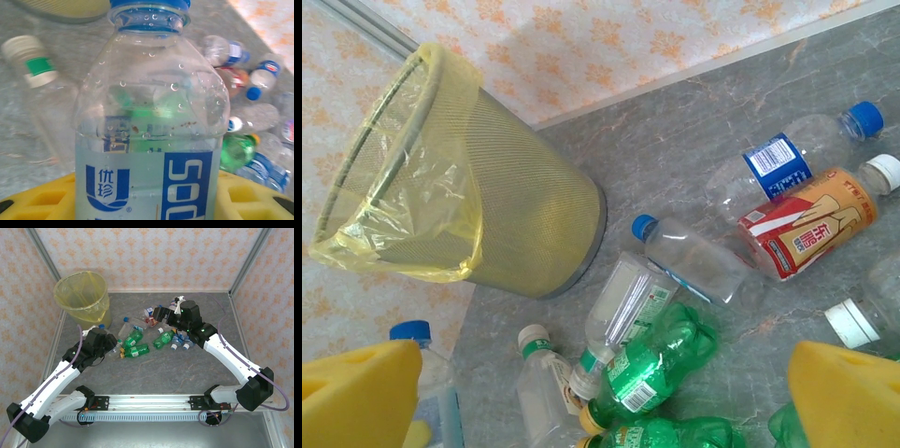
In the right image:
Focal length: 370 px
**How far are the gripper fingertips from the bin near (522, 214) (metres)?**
0.344 metres

